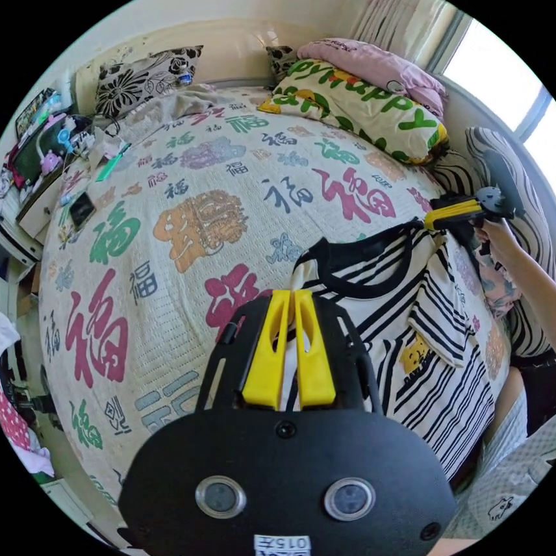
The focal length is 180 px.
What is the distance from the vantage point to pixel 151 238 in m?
0.28

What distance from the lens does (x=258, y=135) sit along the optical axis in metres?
0.45

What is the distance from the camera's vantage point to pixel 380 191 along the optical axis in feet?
1.32

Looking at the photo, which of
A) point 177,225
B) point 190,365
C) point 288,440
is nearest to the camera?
point 288,440

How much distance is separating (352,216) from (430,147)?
1.830ft

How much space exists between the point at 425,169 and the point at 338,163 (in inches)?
21.87

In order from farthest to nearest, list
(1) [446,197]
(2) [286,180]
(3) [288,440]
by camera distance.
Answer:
(1) [446,197]
(2) [286,180]
(3) [288,440]

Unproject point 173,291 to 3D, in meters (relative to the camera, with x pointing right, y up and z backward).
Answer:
(-0.159, -0.019, -0.250)

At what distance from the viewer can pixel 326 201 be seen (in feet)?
1.16

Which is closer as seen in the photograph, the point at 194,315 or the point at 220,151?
the point at 194,315

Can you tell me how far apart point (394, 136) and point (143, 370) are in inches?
37.28

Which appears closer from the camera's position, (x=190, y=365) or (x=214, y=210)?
(x=190, y=365)

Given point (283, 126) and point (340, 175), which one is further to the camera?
point (283, 126)

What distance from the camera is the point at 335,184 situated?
0.38 m

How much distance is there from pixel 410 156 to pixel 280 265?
0.69 meters

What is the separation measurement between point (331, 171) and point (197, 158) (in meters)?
0.34

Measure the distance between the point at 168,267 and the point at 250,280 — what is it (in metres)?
0.14

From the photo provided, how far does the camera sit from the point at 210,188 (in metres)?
0.34

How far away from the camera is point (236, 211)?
320 millimetres

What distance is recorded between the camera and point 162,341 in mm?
217

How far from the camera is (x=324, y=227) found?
0.32 metres

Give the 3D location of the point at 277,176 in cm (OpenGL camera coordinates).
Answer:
(-0.5, 22.6, -37.2)

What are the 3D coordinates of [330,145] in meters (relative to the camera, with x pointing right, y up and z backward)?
(0.156, 0.421, -0.472)
